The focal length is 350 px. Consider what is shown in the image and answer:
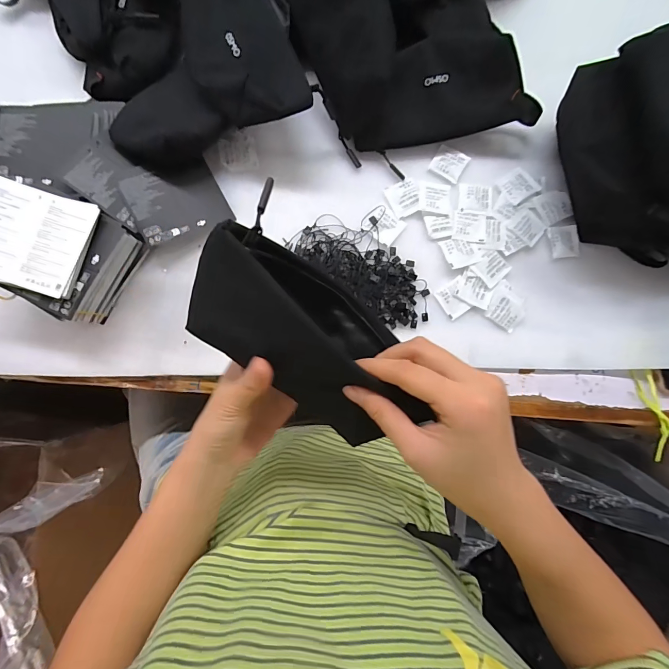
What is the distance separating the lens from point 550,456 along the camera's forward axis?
615mm

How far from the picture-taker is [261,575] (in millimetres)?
260

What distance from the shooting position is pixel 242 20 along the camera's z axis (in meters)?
0.370

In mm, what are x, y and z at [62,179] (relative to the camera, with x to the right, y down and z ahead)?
(-282, -161, 366)

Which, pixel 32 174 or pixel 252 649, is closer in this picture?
pixel 252 649

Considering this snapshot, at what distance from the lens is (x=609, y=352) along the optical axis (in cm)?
42.3

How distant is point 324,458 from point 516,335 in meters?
0.268

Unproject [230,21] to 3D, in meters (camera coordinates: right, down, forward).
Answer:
(-0.109, -0.328, 0.371)

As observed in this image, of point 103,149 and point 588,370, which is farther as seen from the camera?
point 588,370

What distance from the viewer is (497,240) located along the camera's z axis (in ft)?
1.393

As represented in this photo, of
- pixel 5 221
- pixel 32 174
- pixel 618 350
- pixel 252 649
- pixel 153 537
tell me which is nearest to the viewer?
pixel 252 649

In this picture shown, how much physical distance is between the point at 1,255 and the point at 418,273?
41.6 cm

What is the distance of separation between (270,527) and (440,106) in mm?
477

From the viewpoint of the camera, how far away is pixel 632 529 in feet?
1.474

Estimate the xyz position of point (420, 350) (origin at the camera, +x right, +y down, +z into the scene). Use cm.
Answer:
(5.4, 1.0, 22.4)

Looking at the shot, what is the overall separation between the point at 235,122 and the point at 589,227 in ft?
1.379

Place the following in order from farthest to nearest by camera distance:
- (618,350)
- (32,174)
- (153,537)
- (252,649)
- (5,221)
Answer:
(618,350)
(32,174)
(5,221)
(153,537)
(252,649)

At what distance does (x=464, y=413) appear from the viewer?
0.194m

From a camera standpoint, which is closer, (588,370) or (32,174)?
(32,174)

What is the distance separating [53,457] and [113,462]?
0.286 feet

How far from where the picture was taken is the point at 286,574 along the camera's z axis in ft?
0.861

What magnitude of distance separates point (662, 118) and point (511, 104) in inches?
5.62

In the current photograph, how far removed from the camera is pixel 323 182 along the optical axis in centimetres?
42.6
